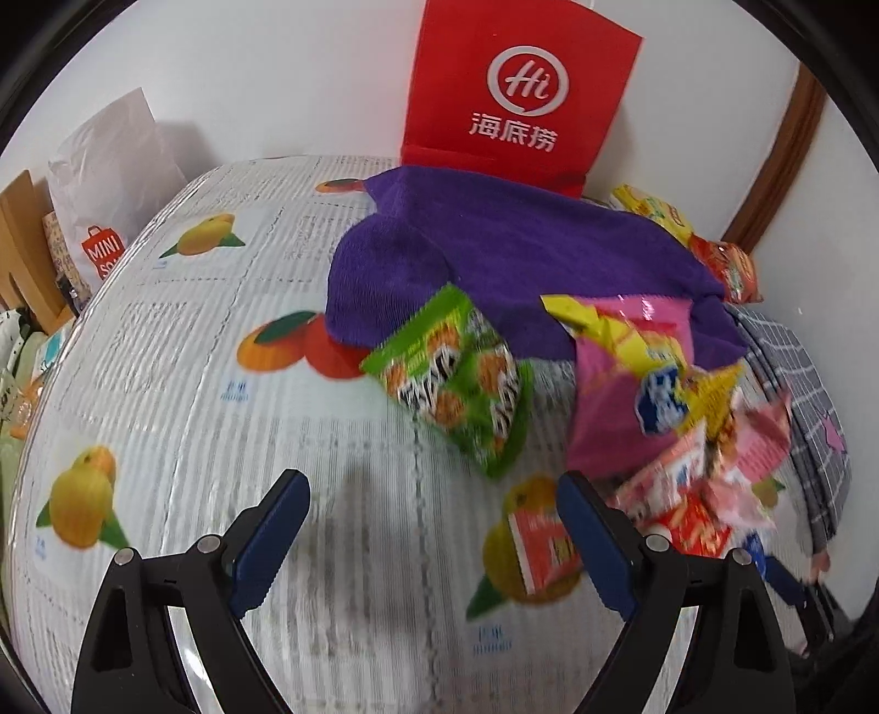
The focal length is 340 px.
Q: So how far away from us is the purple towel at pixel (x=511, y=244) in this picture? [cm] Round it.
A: About 28cm.
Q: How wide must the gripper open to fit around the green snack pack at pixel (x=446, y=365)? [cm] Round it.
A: Somewhere near 5cm.
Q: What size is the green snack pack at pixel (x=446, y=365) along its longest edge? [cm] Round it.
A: 8cm.
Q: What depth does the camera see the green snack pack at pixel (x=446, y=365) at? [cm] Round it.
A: It's roughly 14cm from the lens.
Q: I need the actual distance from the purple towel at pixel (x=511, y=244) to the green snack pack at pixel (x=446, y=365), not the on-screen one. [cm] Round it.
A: Just about 19cm.
